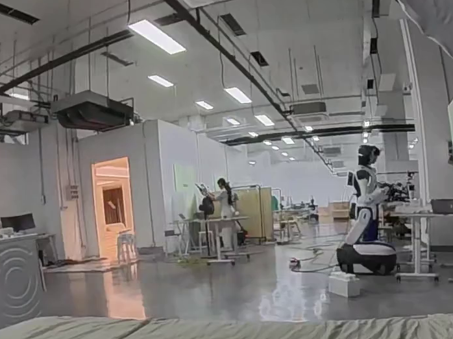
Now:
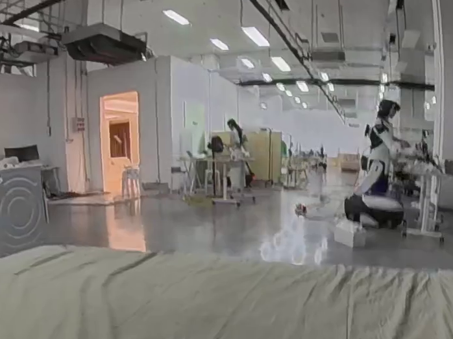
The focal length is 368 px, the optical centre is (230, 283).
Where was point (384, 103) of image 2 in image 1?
[363, 148]
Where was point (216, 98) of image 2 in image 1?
[205, 158]
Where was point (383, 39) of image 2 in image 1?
[361, 85]
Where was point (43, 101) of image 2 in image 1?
[36, 169]
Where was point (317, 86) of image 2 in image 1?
[302, 138]
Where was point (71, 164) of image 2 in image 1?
[66, 231]
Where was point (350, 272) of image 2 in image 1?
[340, 327]
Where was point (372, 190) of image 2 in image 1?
[363, 238]
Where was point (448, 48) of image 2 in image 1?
[423, 87]
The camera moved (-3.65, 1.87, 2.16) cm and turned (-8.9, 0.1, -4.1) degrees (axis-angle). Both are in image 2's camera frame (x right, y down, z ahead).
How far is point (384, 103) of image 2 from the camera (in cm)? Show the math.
In image 1: (363, 148)
Lens distortion: too large to triangulate
Depth by eye ≈ 381.9 cm
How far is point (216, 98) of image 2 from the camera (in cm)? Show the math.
In image 1: (205, 158)
Lens distortion: too large to triangulate
Depth by eye ≈ 728.0 cm
